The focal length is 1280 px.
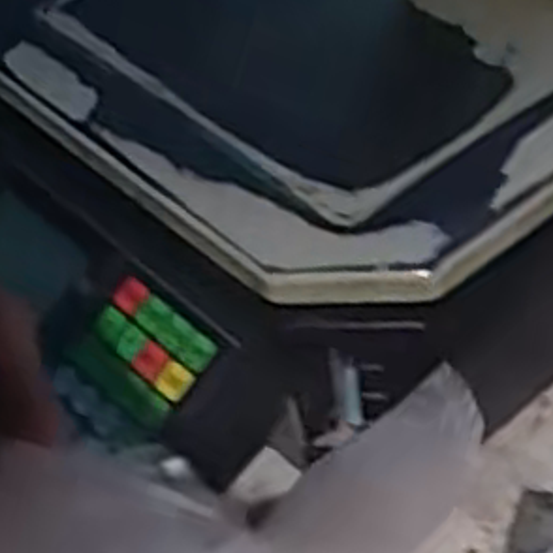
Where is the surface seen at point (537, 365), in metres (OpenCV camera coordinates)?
(0.136, 0.047, 0.660)

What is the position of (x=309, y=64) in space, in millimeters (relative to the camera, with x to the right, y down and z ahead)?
(17, -108, 659)

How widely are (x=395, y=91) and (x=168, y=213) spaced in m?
0.133

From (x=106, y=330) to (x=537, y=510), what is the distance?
0.766 ft

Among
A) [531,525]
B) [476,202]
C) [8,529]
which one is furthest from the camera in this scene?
[531,525]

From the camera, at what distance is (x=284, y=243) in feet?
1.838

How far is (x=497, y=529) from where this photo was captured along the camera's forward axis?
2.087 ft

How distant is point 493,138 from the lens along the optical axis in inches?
23.38

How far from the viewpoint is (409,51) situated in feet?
2.152

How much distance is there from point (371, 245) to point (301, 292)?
37 millimetres

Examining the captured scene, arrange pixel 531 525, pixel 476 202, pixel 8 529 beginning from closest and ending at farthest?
pixel 8 529 → pixel 476 202 → pixel 531 525

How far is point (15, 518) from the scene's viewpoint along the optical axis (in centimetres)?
37.1

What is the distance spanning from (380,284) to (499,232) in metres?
0.060

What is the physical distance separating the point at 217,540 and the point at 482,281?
22.3 cm

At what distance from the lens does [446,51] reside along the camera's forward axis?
654mm

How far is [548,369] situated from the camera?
673 millimetres

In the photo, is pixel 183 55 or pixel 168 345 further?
pixel 183 55

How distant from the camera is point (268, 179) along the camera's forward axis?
593 millimetres

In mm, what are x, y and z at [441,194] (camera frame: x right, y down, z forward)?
(74, -37, 571)

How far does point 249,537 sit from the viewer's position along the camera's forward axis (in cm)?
38.8

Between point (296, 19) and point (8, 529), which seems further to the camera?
point (296, 19)

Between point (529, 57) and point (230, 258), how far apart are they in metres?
0.193
